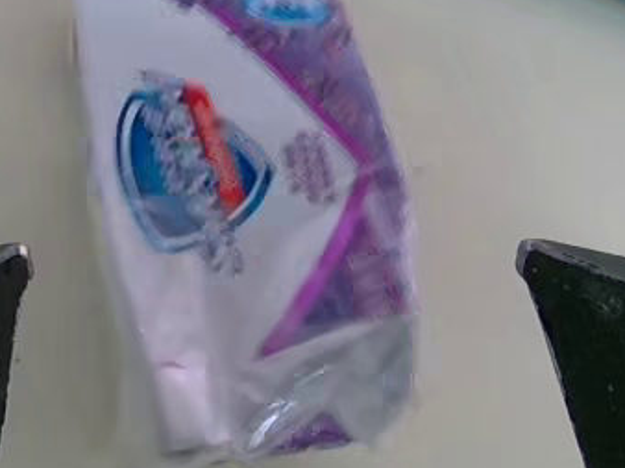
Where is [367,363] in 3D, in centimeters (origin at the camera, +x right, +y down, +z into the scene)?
(0.9, 2.2, 12.4)

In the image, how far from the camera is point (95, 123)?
12.6 centimetres

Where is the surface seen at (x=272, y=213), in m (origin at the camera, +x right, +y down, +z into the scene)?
(-0.008, -0.004, 0.130)

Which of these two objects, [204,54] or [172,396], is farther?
[204,54]

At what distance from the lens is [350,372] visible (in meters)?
0.123

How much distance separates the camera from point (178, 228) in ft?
0.396

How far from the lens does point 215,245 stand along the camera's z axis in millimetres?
122

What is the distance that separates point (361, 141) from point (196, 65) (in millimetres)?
37

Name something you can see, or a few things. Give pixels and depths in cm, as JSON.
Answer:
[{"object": "pack", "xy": [235, 263], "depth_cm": 12.2}]

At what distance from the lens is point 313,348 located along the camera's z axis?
11.9cm

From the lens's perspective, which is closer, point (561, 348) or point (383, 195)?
point (561, 348)

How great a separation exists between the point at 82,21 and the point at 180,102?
2.7 cm

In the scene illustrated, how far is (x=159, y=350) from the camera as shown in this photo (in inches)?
4.25

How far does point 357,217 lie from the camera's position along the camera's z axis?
136 mm

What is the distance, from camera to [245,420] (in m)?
0.111

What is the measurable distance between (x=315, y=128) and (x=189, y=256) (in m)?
0.041
